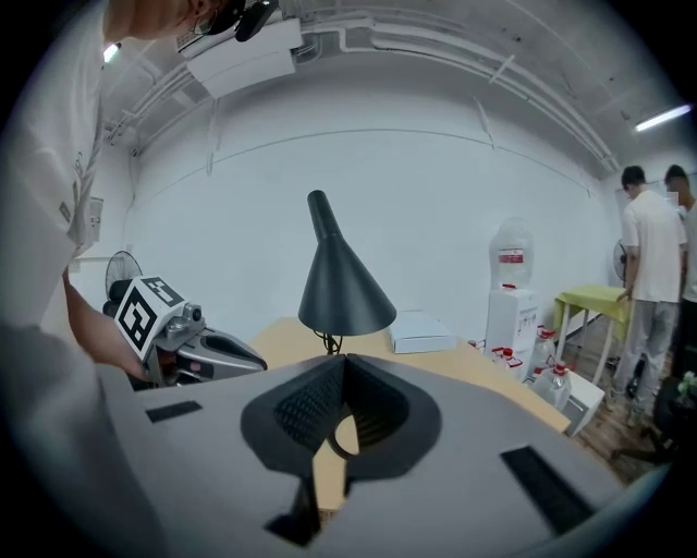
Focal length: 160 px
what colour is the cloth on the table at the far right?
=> yellow-green
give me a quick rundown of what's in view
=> A gripper's jaws are in the foreground, facing a wooden-topped table with a desk lamp and a flat box on it. On the left, someone is holding a second device with black and white markers on it. To the right there are large water bottles, a water dispenser and two people standing by another table.
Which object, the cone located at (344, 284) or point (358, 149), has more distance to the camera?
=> I think point (358, 149).
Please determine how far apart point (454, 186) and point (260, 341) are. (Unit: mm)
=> Best guess: 1633 millimetres.
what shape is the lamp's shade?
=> conical, flaring out towards the bottom
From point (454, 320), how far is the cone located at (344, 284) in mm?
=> Roughly 1253 millimetres.
